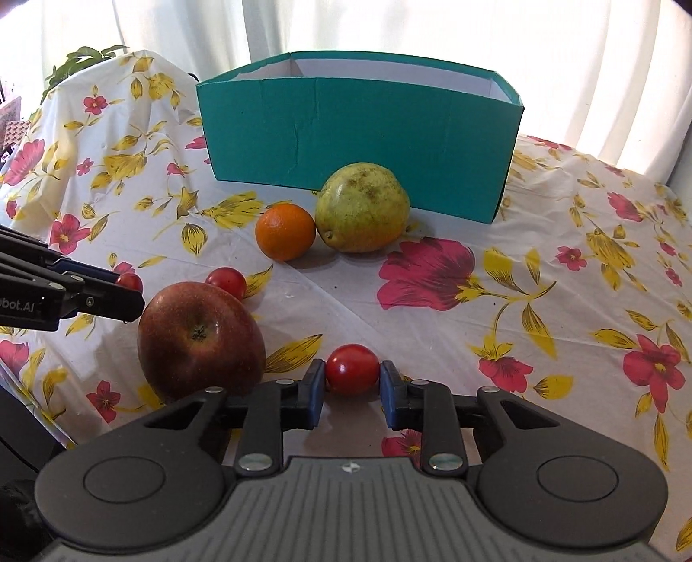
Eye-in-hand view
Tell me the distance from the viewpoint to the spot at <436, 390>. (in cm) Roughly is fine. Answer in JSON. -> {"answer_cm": 9}
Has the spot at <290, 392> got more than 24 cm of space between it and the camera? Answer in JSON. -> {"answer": false}
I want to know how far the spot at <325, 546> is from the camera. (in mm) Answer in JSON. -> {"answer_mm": 36}
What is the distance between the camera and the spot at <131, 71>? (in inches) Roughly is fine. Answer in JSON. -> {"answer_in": 14}
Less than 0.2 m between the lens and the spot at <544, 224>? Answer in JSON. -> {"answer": false}
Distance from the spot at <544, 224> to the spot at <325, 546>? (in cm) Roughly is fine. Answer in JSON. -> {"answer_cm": 31}
